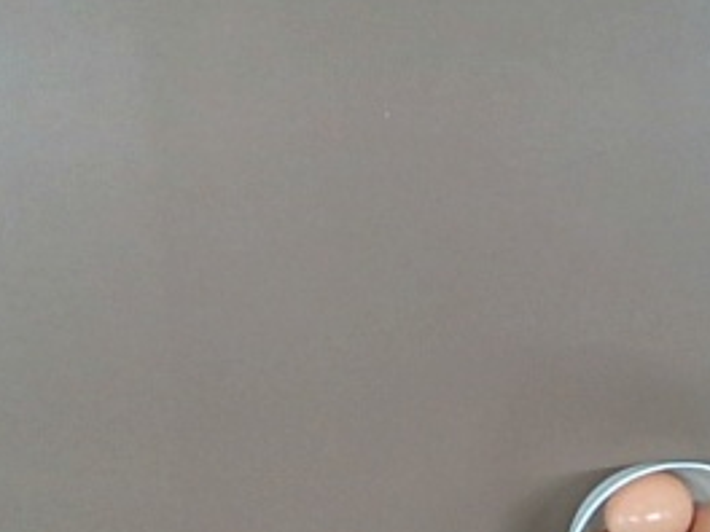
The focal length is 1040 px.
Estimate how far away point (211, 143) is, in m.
0.549
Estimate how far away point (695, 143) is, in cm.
54.6
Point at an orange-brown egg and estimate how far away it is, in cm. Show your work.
Location: (646, 514)
Edges: (610, 529), (689, 497)
Apparent size = sqrt((689 - 610)**2 + (529 - 497)**2) = 85 px
True size ~ 4.4 cm
Depth = focal length * true size / apparent size = 1040 * 4.4 / 85 = 53.8 cm
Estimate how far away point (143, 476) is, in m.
0.571
